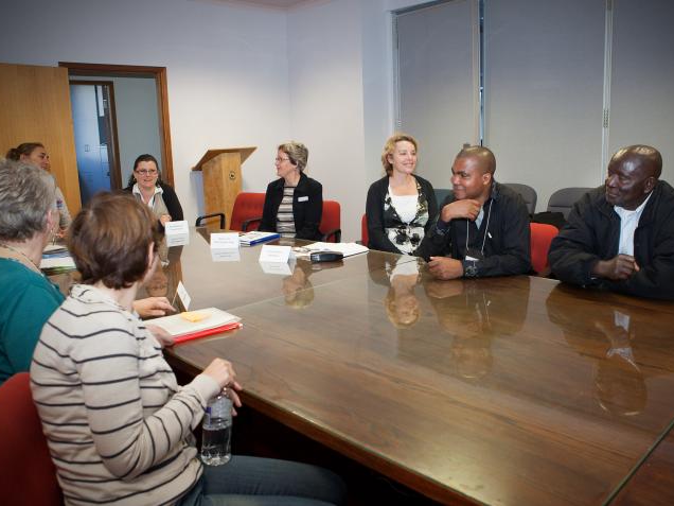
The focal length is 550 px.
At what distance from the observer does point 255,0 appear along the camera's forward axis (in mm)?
6899

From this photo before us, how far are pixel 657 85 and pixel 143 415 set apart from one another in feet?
16.9

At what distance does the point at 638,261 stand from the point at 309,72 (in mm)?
5596

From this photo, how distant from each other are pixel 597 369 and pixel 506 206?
1399mm

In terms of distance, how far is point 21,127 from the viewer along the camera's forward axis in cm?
540

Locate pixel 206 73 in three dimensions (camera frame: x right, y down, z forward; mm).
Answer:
(-1621, -2216, 6849)

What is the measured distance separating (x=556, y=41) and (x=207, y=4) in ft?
13.3

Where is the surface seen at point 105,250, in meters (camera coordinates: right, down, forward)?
(-0.52, 0.00, 1.23)

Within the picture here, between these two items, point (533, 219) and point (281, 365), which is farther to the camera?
point (533, 219)

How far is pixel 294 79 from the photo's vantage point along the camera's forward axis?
296 inches

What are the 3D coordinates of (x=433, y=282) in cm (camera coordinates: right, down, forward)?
(42, 13, 244)

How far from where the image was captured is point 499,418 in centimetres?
124

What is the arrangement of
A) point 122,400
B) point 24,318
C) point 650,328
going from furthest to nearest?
1. point 650,328
2. point 24,318
3. point 122,400

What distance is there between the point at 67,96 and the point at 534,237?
4862 mm

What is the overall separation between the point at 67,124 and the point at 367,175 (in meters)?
3.34

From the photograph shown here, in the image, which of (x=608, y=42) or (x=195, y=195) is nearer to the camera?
(x=608, y=42)

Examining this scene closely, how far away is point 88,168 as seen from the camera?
347 inches

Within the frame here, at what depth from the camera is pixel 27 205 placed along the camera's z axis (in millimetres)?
1658

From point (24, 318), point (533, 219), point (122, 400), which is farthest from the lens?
point (533, 219)

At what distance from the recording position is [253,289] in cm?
248

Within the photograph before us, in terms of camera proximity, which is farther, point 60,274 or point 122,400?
point 60,274

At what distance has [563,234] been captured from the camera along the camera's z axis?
8.54 ft

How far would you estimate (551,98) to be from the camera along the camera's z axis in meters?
5.46
